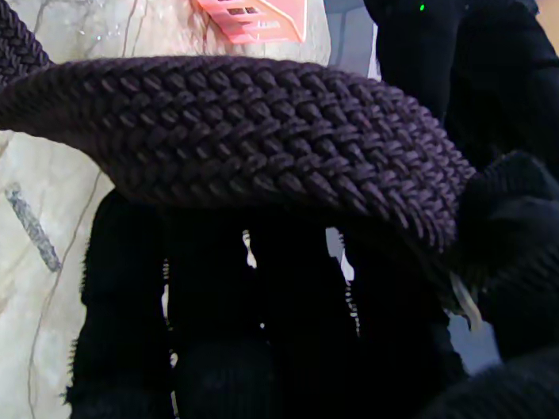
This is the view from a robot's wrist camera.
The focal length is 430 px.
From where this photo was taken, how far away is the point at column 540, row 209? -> 6.8 cm
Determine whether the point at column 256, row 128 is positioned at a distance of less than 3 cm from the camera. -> no
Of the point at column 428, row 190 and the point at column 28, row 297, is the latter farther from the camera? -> yes
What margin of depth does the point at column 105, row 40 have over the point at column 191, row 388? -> 19.8 cm
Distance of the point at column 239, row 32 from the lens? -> 45.7 cm
